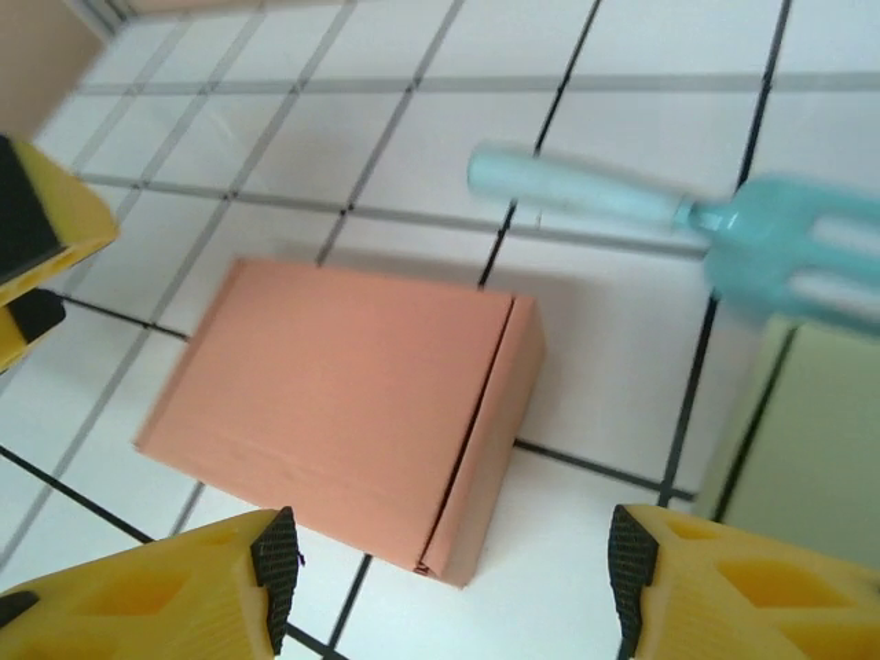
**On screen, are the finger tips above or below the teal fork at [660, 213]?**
below

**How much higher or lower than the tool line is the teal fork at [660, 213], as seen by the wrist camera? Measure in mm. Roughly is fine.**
up: 17

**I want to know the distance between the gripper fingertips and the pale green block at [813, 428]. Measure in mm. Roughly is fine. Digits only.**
116

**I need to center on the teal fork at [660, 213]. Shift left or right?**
right

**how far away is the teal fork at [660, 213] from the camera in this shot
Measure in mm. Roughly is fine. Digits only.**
224

